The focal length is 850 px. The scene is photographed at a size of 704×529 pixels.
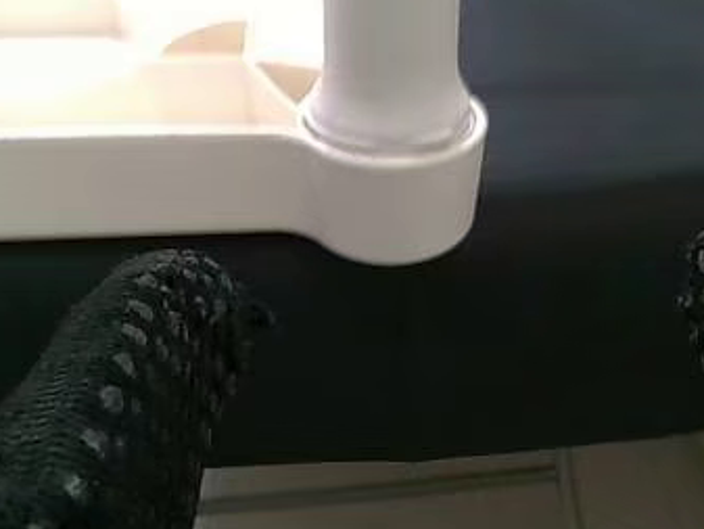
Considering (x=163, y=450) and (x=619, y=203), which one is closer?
(x=163, y=450)

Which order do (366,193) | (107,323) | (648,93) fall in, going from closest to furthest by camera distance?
(107,323) < (366,193) < (648,93)

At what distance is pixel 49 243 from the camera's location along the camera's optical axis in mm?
273

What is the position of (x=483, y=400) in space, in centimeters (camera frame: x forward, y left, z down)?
(31.1, -4.8, 5.0)

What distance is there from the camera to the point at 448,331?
297 mm

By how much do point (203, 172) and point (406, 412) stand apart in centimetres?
11.6

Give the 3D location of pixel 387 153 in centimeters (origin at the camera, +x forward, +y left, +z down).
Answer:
(24.5, -1.0, -3.2)

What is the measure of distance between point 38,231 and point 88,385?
211 millimetres

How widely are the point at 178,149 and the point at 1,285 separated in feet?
0.26

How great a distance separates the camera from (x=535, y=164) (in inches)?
11.83

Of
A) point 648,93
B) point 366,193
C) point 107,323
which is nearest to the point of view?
point 107,323

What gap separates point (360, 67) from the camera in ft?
0.78

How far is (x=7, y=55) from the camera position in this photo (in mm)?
375

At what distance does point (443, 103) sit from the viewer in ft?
0.78

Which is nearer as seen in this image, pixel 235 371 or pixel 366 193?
pixel 235 371

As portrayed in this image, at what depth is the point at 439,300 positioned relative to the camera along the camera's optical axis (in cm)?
29.1

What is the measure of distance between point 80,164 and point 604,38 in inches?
10.41

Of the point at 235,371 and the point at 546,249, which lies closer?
the point at 235,371

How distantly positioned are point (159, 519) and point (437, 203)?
0.18 metres

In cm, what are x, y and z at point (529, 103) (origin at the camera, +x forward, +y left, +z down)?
(34.1, -7.2, -6.5)

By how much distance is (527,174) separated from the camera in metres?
0.29

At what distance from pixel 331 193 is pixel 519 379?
107 mm

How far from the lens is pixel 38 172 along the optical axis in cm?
25.4
